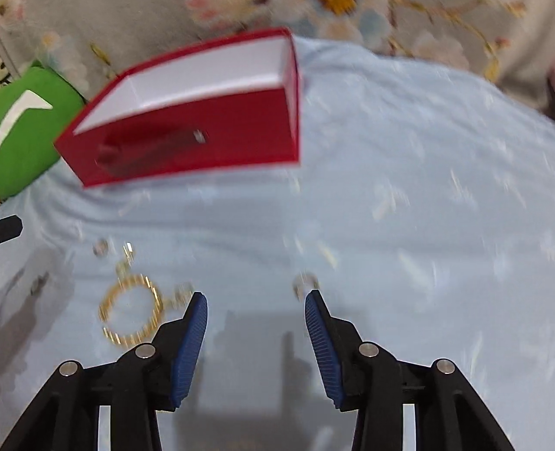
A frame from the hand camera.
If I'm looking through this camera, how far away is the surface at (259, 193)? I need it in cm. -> 25.6 cm
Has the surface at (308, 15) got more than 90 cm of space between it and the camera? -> no
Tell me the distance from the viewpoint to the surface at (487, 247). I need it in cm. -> 18.1 cm
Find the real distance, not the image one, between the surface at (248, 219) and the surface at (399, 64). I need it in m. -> 0.371 m
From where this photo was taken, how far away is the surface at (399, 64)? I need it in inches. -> 14.0 in
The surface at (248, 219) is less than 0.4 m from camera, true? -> yes
